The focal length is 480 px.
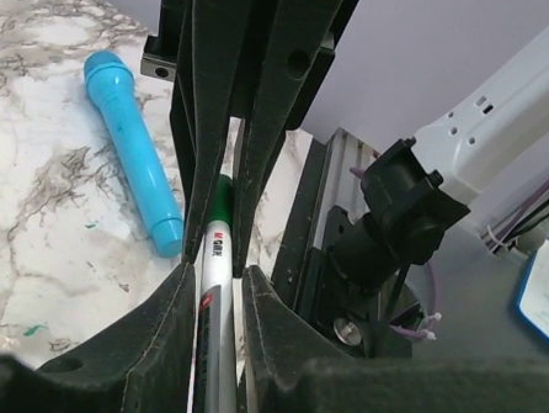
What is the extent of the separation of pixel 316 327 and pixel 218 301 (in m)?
0.311

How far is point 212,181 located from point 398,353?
362 millimetres

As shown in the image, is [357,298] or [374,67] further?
[374,67]

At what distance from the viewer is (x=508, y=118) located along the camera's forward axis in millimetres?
378

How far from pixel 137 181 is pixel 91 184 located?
4.0 cm

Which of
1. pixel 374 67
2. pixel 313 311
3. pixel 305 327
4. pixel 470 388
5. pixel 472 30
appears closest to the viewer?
pixel 470 388

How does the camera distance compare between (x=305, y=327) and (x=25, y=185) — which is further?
(x=25, y=185)

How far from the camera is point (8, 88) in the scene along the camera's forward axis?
43.1 centimetres

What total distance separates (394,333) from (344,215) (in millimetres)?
158

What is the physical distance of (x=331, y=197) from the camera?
618 mm

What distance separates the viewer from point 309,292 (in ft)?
1.523

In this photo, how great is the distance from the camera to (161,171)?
417 millimetres

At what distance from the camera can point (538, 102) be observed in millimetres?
369

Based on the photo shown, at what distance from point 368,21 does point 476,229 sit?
370 millimetres

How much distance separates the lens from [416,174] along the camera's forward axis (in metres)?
0.426

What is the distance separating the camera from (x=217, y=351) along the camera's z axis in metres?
0.116

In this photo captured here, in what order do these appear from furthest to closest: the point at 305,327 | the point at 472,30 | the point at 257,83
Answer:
1. the point at 472,30
2. the point at 257,83
3. the point at 305,327

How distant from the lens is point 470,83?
68.5cm

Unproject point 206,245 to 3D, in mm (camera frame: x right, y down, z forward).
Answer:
(-24, 14, 165)

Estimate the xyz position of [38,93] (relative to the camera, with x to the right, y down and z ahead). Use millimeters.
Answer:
(-227, -109, 449)

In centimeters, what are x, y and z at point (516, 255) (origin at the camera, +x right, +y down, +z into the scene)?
(38.8, 8.0, 79.8)

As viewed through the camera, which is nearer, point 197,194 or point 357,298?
point 197,194

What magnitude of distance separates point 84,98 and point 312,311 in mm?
312
